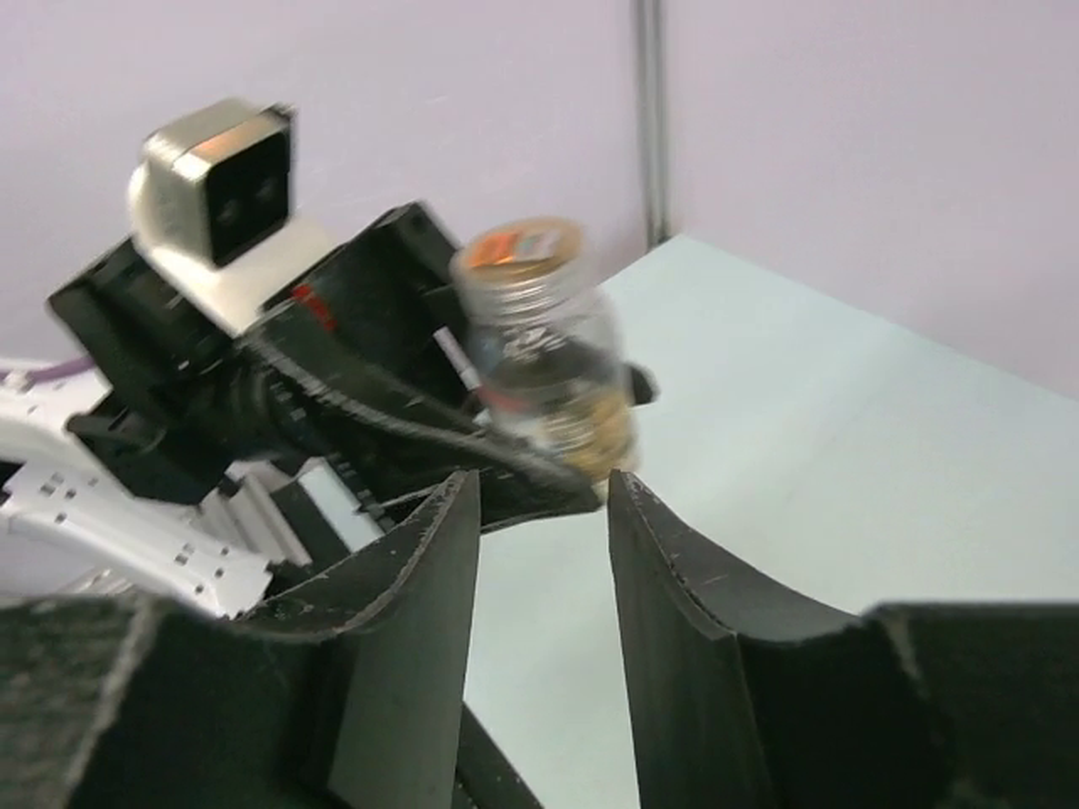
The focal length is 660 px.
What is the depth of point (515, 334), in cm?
20.2
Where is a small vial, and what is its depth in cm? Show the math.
Position in the image: (545, 346)
Endpoints: (517, 221), (569, 463)
Apparent span = √((569 - 517)² + (463 - 221)²) = 248 px
Actual span ≈ 8.1 cm
Depth = focal length · actual span / apparent span = 660 · 8.1 / 248 = 21.6 cm
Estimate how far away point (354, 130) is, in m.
0.718
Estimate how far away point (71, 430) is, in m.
0.337
